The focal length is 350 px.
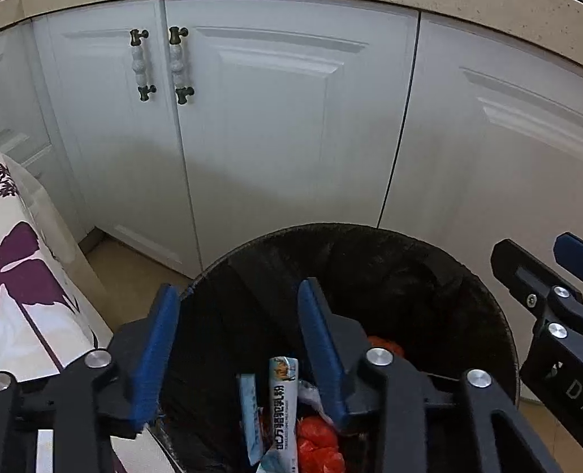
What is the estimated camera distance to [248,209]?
0.582 m

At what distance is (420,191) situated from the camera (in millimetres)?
430

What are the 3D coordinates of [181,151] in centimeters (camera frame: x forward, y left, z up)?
(55.8, 18.6, 14.5)

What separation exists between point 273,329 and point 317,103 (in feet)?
0.889

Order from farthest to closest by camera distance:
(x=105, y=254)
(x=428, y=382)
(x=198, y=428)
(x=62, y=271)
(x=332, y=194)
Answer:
1. (x=105, y=254)
2. (x=332, y=194)
3. (x=198, y=428)
4. (x=62, y=271)
5. (x=428, y=382)

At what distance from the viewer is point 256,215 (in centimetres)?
58.1

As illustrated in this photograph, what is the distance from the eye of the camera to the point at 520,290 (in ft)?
0.378

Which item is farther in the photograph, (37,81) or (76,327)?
(37,81)

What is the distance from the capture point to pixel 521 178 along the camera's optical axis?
35.2 centimetres

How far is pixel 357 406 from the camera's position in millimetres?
71

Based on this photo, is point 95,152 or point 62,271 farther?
point 95,152

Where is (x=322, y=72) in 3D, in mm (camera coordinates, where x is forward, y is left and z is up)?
(379, -42, 193)

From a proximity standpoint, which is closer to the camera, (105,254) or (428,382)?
(428,382)

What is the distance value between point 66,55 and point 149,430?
27.20 inches

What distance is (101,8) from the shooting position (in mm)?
406

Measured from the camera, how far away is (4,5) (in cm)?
38.5

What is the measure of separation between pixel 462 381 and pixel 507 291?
1.563ft

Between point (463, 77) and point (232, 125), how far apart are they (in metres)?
0.323

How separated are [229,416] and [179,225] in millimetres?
498

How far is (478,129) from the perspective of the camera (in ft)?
1.128

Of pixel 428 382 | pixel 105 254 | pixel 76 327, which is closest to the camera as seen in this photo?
pixel 428 382

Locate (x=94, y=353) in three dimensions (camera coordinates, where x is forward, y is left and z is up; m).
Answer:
(0.075, 0.049, -0.031)

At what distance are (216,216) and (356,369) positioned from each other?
57.3 centimetres
